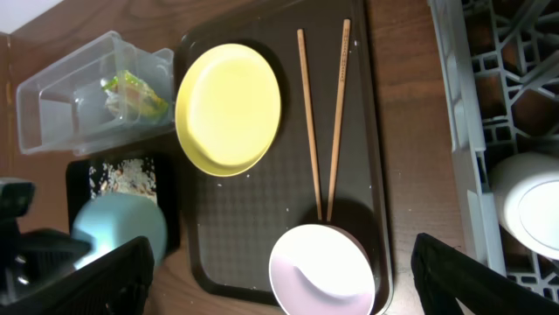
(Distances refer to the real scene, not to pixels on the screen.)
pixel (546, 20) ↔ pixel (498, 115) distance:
83 mm
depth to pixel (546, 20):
237 mm
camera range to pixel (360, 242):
328 mm
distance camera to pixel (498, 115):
259 mm
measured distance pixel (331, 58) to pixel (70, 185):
552 mm
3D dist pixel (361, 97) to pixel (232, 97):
182 mm
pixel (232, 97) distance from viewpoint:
410 mm
